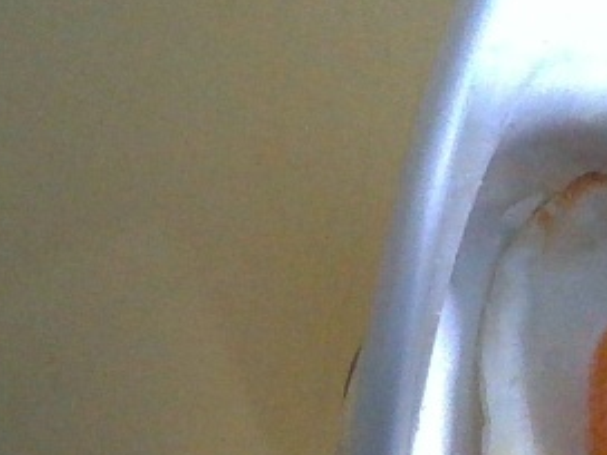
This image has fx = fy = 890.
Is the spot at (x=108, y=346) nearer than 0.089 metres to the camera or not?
no
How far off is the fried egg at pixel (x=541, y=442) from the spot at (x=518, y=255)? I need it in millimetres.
29 millimetres
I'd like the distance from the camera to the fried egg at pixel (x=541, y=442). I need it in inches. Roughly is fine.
5 inches
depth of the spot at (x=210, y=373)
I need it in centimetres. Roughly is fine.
13 centimetres
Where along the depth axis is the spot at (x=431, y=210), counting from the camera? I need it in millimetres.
70 millimetres
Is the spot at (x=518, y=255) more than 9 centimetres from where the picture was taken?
yes
